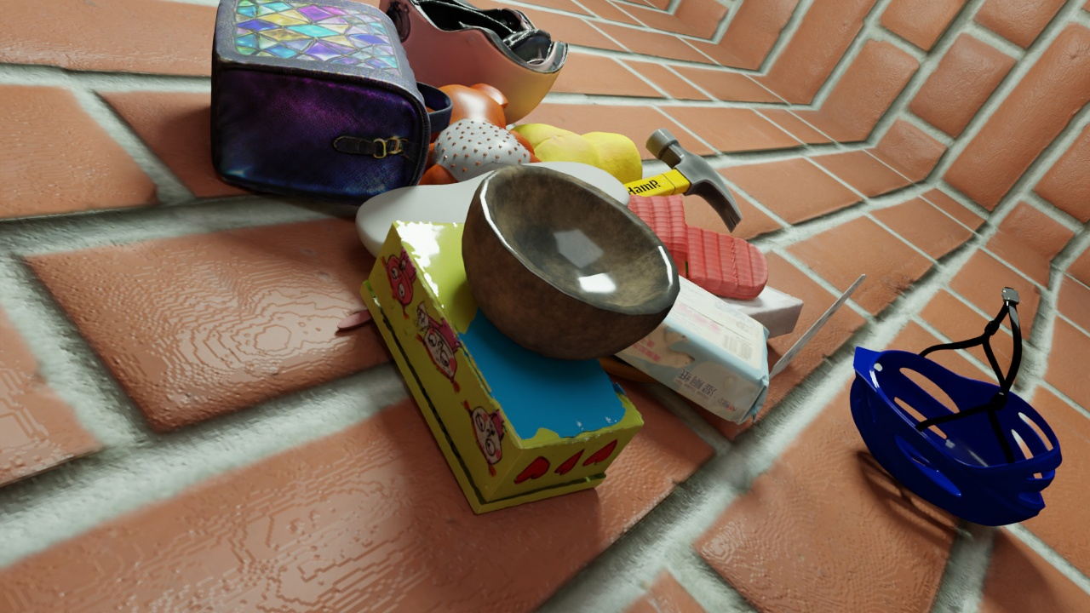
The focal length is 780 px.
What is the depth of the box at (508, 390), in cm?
58.8
